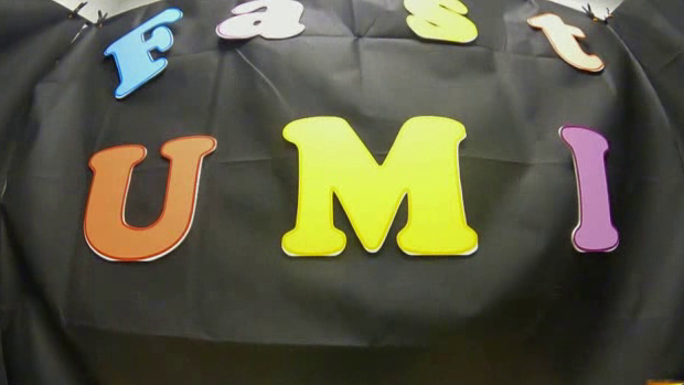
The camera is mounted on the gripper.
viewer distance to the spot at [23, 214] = 566 mm.
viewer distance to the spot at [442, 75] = 747 mm.
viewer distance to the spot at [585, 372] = 523 mm.
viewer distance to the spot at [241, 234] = 608 mm.
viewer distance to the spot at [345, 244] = 595 mm.
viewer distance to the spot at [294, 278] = 570 mm.
